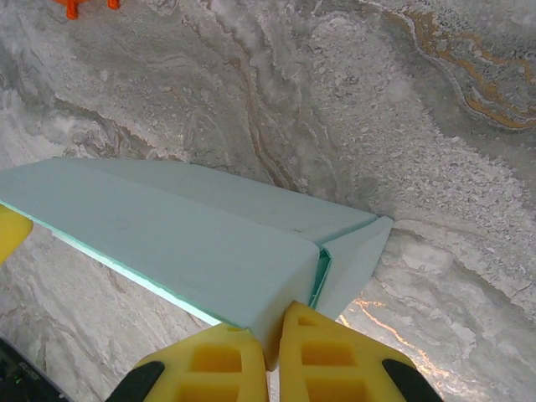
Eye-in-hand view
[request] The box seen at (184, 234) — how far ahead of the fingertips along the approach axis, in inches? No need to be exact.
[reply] 1 inch
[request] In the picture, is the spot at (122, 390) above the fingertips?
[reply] No
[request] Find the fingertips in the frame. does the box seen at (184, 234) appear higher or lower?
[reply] Higher
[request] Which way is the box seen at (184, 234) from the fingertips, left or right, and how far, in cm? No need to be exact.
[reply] Left 3 centimetres
